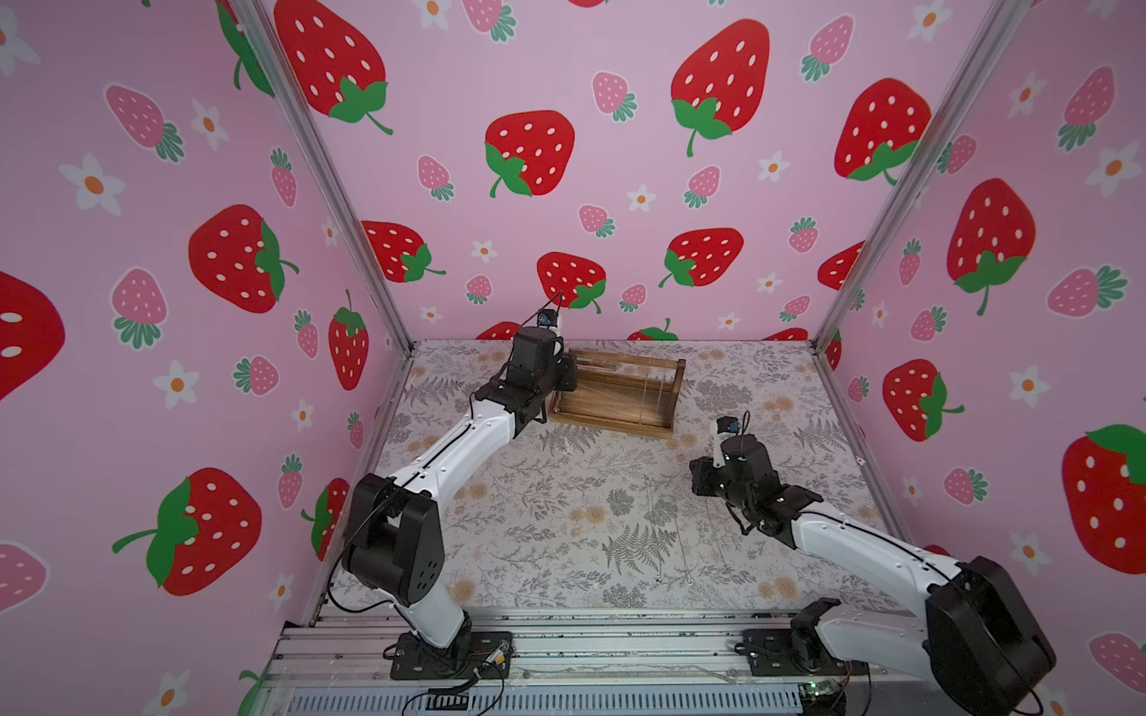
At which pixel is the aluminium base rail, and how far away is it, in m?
(569, 663), 0.753 m
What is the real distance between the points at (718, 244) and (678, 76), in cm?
36.9
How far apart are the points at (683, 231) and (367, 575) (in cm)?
91.5
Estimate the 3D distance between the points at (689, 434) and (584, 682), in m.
0.554
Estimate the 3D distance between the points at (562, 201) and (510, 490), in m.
0.643
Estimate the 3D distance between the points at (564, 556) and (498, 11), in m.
0.977
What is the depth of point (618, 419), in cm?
105.7
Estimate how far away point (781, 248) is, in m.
1.055
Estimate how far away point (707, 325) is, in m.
1.234
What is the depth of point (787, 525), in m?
0.602
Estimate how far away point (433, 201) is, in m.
0.953
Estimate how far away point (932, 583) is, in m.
0.450
